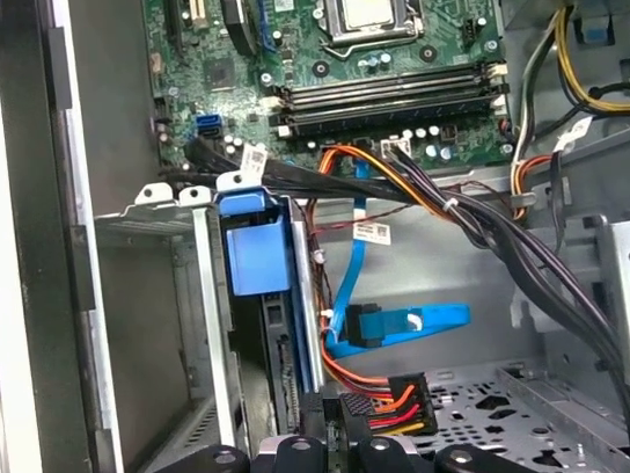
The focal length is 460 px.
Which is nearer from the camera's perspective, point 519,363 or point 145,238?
point 145,238

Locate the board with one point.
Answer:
[364, 70]

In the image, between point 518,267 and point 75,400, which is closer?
point 75,400

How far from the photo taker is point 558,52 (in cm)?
29.6

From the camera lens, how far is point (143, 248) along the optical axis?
10.88 inches

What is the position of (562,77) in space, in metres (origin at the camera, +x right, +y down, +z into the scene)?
(0.158, -0.102, 0.296)

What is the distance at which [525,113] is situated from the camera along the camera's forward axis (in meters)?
0.312

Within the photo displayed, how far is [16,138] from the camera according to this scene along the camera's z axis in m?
0.164

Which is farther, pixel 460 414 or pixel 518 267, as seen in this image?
pixel 460 414

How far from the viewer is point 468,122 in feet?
1.042

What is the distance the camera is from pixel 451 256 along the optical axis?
0.334 m

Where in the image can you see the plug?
(393, 400)

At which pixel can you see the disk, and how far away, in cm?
(265, 261), 17.8 cm

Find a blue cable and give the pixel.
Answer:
(411, 322)

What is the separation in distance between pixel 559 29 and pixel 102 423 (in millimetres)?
342

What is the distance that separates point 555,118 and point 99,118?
0.968 ft

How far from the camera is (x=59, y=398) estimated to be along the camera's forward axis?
0.161 meters

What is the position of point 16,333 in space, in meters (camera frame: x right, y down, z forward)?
(-0.227, 0.074, 0.341)

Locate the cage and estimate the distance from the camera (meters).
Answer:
(154, 289), 0.285 meters

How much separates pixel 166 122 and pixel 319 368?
21.6 centimetres

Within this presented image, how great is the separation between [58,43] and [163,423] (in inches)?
7.93

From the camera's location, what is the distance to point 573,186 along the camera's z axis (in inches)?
9.97
